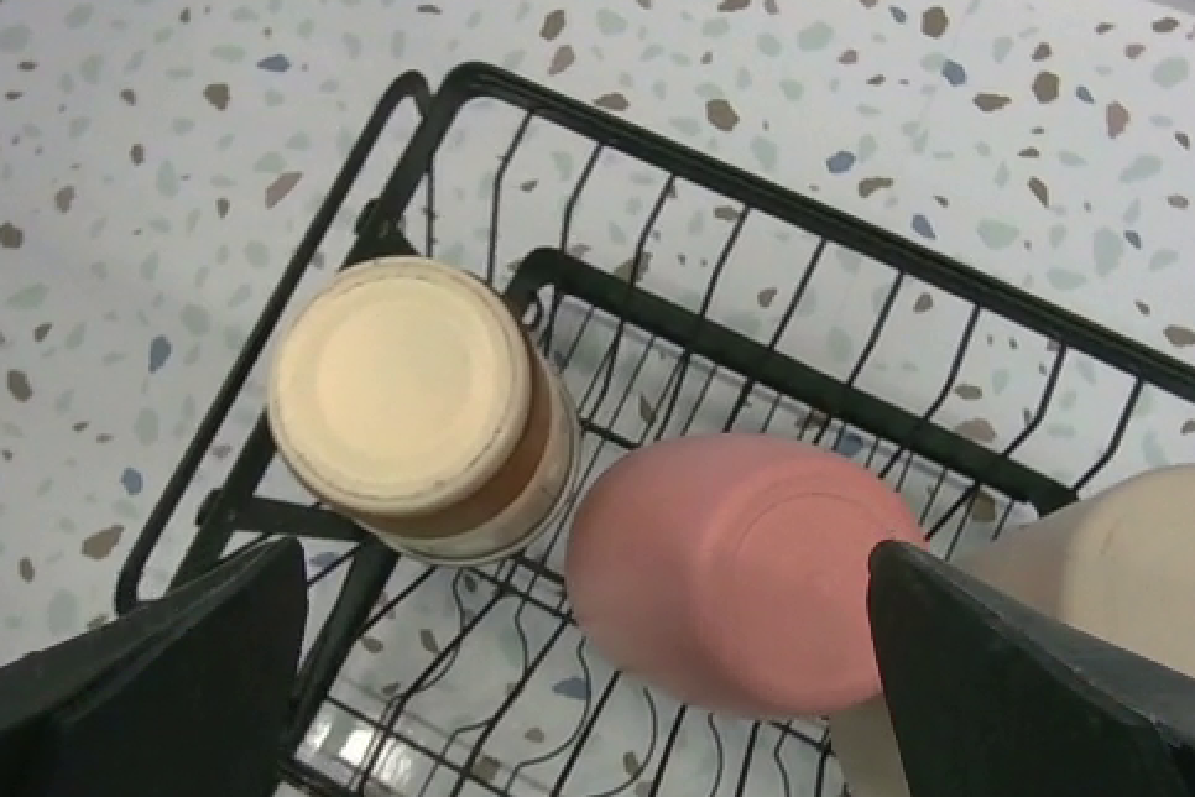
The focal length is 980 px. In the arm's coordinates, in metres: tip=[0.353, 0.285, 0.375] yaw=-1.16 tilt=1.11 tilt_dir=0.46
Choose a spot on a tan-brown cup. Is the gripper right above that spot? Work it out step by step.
Tan-brown cup: at (419, 404)
Going straight down, the gripper lands at: (619, 602)
Offset right in the picture ~ -0.048 m
Offset up in the picture ~ 0.046 m
Picture right, in the arm's axes = (cos(yaw), sin(yaw)) = (cos(-1.16), sin(-1.16)) = (0.399, -0.917)
Picture up, in the arm's axes = (-sin(yaw), cos(yaw)) = (0.917, 0.399)
Move = offset right * picture right + offset up * picture up = -0.048 * (0.399, -0.917) + 0.046 * (0.917, 0.399) = (0.023, 0.062) m
New position = tip + move = (0.353, 0.285) + (0.023, 0.062) = (0.376, 0.347) m
Distance to move = sqrt(0.023**2 + 0.062**2) = 0.066 m
Lined up (within 0.02 m)? 0.066 >= 0.02, so no
